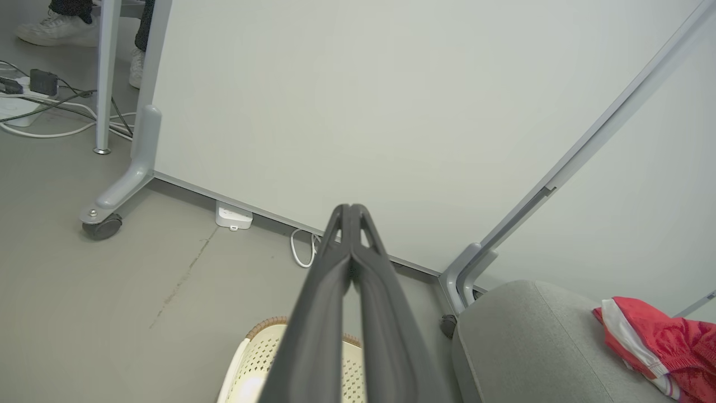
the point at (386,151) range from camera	67.4 centimeters
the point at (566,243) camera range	87.6 centimeters
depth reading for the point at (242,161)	66.7 centimeters
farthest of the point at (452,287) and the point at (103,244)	the point at (452,287)
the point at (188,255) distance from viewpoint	62.2 centimeters
